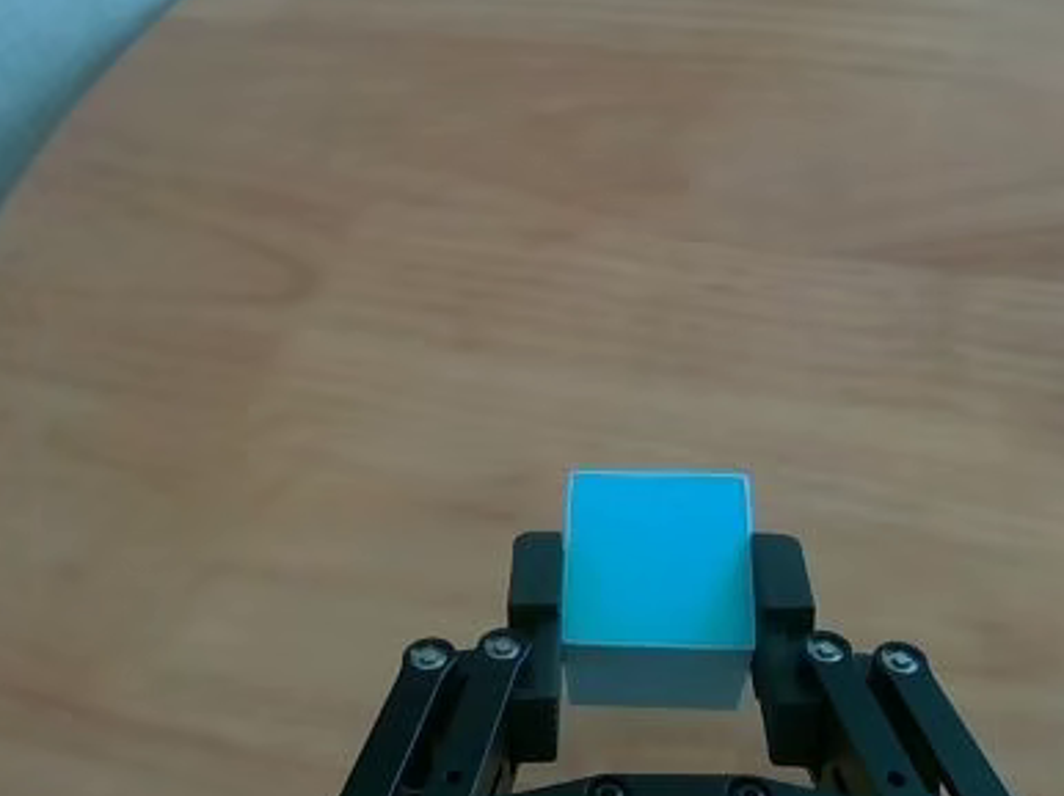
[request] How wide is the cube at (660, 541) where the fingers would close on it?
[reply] 28 mm
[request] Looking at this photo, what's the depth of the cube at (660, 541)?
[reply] 170 mm
